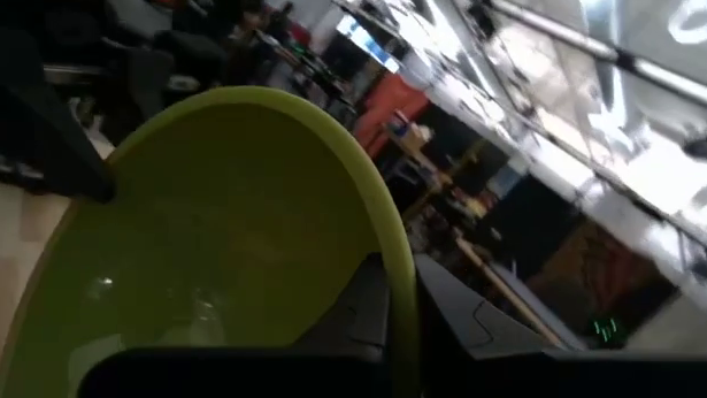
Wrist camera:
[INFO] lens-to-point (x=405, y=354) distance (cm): 8.2
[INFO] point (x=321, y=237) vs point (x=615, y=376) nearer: point (x=615, y=376)
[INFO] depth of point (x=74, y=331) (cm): 16.5
